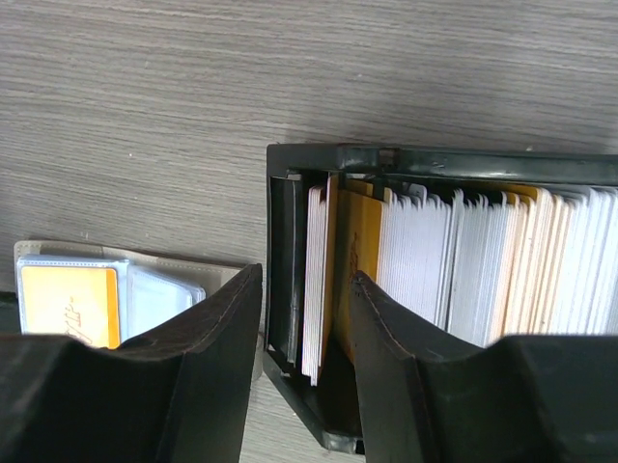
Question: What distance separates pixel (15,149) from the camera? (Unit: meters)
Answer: 0.237 m

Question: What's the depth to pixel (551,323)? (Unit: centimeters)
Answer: 14.1 cm

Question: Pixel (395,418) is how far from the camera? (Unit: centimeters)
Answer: 6.9 cm

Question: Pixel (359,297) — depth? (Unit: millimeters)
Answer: 115 mm

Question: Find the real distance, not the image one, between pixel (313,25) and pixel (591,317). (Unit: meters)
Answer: 0.180 m

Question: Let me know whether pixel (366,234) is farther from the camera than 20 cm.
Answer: no

